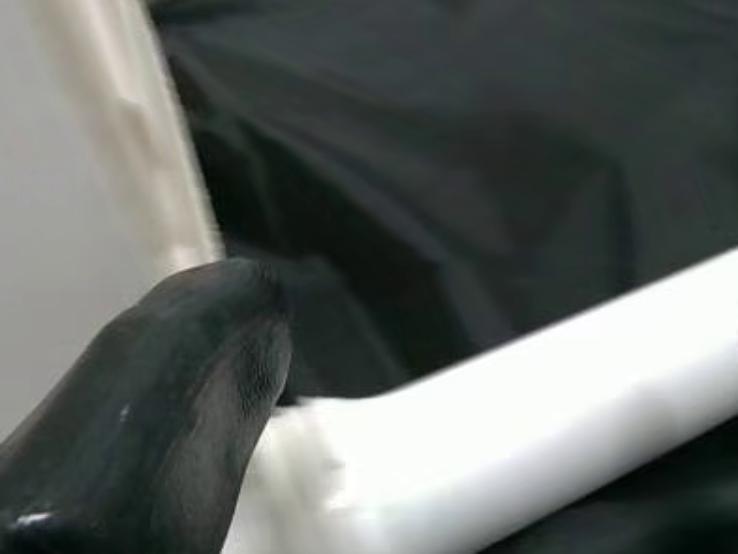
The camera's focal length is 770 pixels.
(1) Give me the depth of the point at (201, 427).
(A) 10 centimetres
(B) 5 centimetres
(C) 7 centimetres
Solution: C
(2) How far from the camera would you say the point at (378, 509) is?
(A) 6 centimetres
(B) 13 centimetres
Solution: B
(3) What's the camera depth reading for the point at (203, 387)?
(A) 7 centimetres
(B) 2 centimetres
(C) 4 centimetres
Solution: A
(4) Depth check: is the point at (312, 239) in front of the point at (265, 404) from the camera's point of view?
(A) No
(B) Yes
Solution: A
